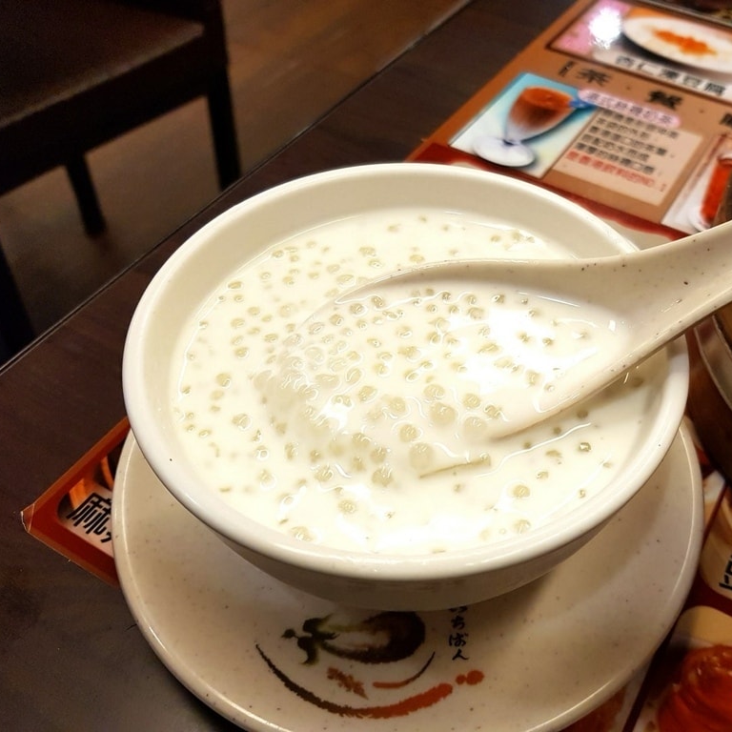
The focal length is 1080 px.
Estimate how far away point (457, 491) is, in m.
0.208
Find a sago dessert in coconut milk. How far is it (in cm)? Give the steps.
Location: (394, 394)
Edges: (175, 370), (640, 413)
Apparent size = sqrt((640 - 175)^2 + (413 - 370)^2) = 467 px
True size: about 9.5 cm
Distance from the camera = focal length * true size / apparent size = 1080 * 9.5 / 467 = 22.0 cm
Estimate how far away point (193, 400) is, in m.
0.219
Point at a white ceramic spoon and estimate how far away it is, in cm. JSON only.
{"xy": [660, 279], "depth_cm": 22.6}
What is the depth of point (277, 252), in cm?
25.2
